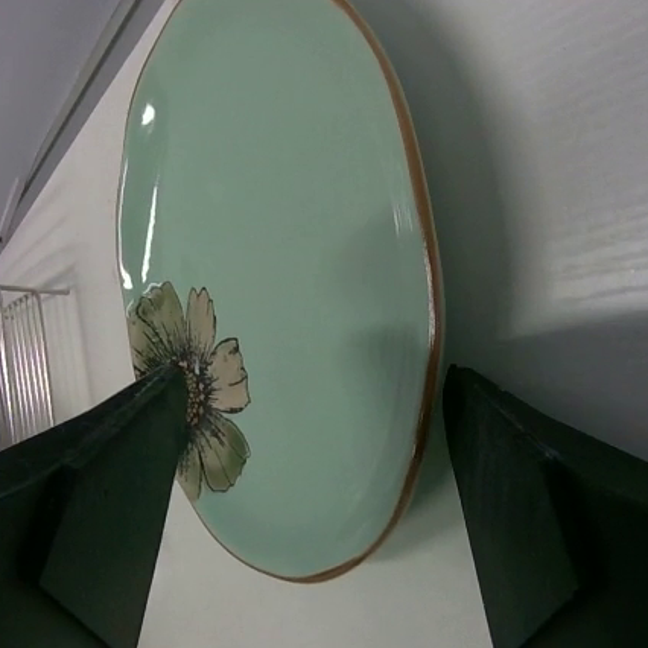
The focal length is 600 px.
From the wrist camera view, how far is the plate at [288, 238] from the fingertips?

5.8 centimetres

